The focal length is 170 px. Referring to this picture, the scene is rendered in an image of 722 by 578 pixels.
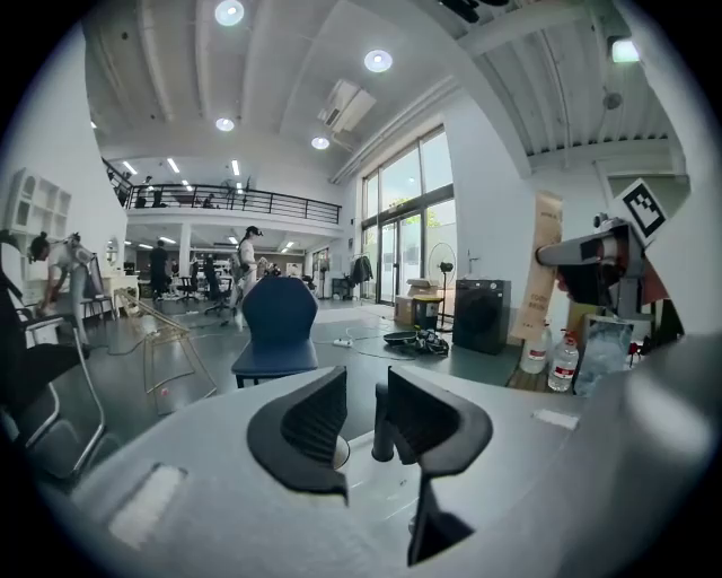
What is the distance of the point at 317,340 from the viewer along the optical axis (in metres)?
2.10

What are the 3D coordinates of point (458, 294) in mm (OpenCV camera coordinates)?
(1215, 134, 2018)

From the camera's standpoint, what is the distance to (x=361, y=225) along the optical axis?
5735 mm

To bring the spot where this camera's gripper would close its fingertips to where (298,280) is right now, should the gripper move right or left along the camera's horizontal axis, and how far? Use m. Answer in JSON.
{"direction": "left", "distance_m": 0.439}

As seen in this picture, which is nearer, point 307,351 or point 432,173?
point 307,351

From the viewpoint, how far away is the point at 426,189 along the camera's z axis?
3.54m

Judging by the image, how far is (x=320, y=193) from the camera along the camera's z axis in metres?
6.11

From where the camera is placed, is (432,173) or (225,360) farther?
(432,173)

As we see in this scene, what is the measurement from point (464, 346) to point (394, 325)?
122.0 cm

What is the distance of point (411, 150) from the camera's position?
3.85 meters

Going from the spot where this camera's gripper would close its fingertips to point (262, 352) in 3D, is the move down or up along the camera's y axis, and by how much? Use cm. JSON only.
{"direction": "down", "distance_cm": 30.7}

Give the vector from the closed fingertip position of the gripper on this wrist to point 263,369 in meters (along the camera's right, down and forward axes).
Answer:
(-0.441, 0.319, 0.518)

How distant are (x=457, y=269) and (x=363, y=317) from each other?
6.576ft

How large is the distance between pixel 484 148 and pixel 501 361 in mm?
3278

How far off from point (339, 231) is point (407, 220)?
10.339ft

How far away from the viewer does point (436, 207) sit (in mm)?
3375

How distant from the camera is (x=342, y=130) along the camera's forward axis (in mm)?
4429

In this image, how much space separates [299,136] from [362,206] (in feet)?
11.37

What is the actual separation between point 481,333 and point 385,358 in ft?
3.90

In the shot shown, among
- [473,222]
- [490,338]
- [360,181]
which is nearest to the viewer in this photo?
[490,338]

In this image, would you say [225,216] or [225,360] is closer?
[225,360]

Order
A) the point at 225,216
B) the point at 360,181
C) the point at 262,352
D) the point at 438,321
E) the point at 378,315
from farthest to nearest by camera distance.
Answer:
the point at 360,181
the point at 225,216
the point at 378,315
the point at 438,321
the point at 262,352

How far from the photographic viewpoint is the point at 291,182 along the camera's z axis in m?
5.46

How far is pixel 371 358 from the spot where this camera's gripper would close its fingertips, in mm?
1735

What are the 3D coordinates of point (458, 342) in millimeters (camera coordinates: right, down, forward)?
(1248, 778, 2008)

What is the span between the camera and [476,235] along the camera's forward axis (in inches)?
95.93

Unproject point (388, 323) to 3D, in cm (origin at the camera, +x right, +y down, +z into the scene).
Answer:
(45.0, 71.9, 300.6)
